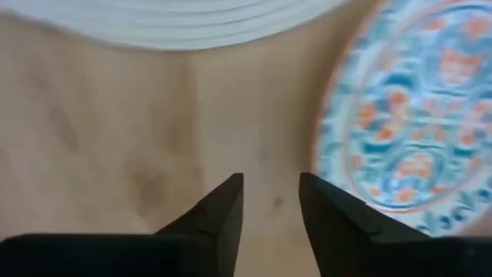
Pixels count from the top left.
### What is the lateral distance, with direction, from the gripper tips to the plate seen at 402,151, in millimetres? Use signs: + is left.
-99

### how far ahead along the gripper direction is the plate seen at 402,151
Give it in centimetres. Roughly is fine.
6

